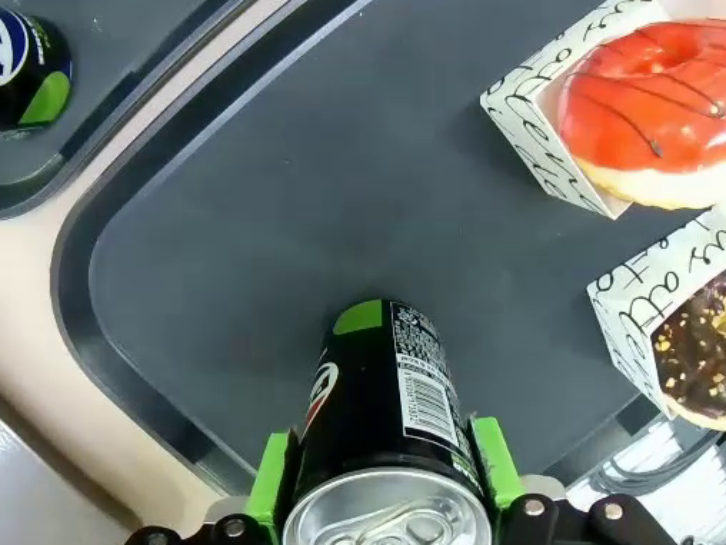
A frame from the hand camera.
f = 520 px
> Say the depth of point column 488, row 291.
~22.3 centimeters
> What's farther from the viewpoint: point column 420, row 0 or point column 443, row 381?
Point column 420, row 0
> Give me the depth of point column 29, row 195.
~18.9 centimeters
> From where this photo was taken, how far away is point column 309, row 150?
~19.8 centimeters
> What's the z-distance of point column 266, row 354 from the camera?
~22.2 centimeters
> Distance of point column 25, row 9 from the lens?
~16.5 centimeters
